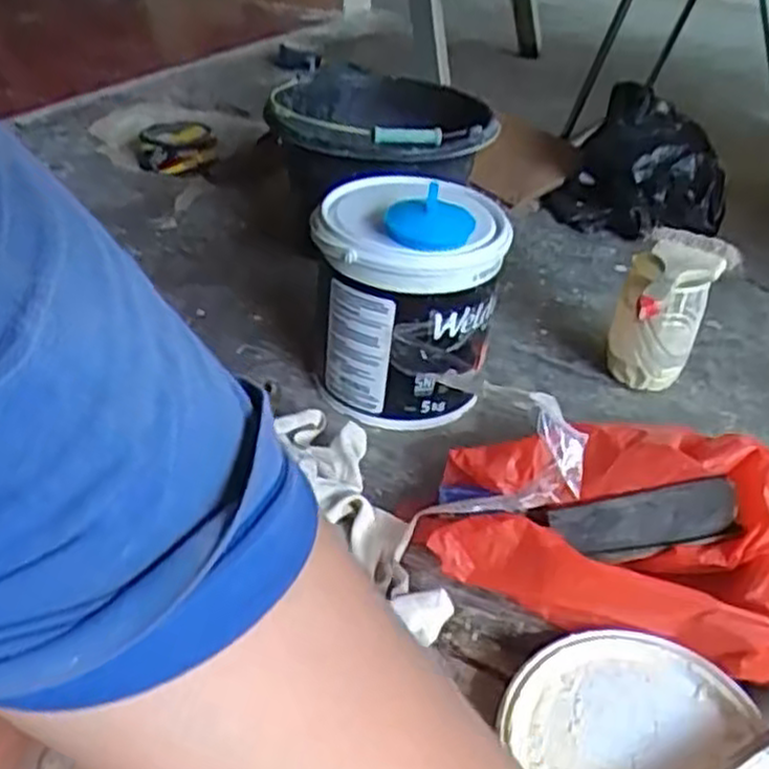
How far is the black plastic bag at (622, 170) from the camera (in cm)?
114.0
